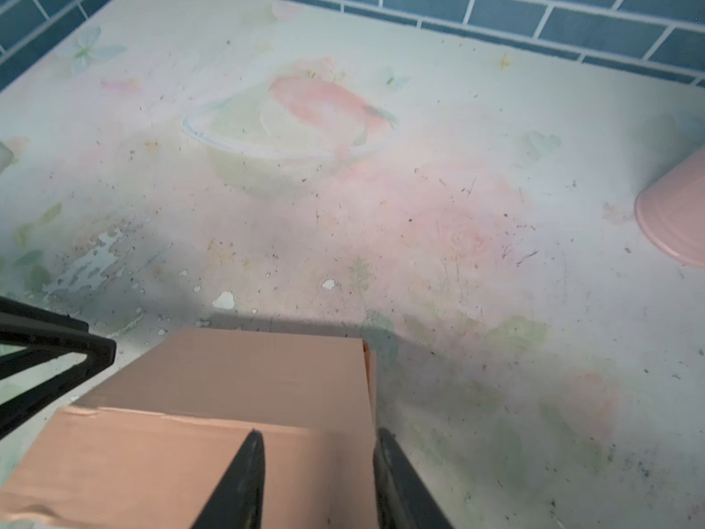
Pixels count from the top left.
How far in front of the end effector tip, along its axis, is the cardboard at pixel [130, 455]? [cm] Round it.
Close to 2 cm.

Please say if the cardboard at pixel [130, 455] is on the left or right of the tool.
Pretty sure it's left.

